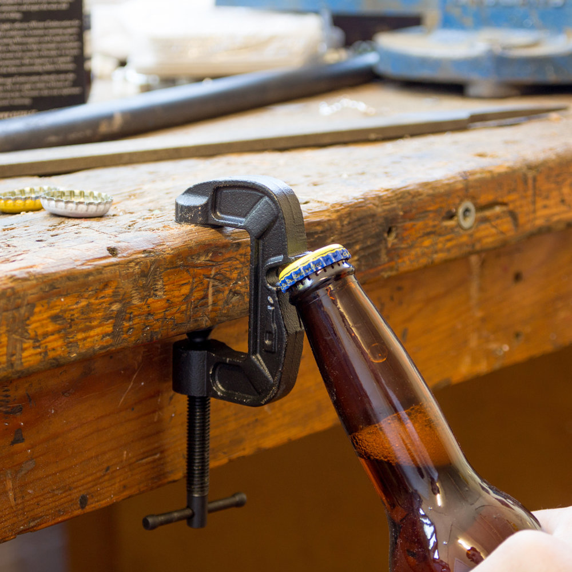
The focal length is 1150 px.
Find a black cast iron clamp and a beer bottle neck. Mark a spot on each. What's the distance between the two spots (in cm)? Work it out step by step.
Black cast iron clamp: pixel (266, 325), depth ≈ 51.0 cm
Beer bottle neck: pixel (373, 380), depth ≈ 46.9 cm
Offset in the image plane ≈ 4.9 cm
Depth offset = 51.0 - 46.9 = 4.1 cm
Straight-line distance = sqrt(offset in the image plane^2 + depth offset^2) = sqrt(4.9^2 + 4.1^2) = 6.4 cm
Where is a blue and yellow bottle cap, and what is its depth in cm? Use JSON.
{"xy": [312, 264], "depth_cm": 45.9}
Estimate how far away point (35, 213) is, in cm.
58.2
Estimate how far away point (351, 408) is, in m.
0.473
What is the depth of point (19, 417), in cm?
52.0
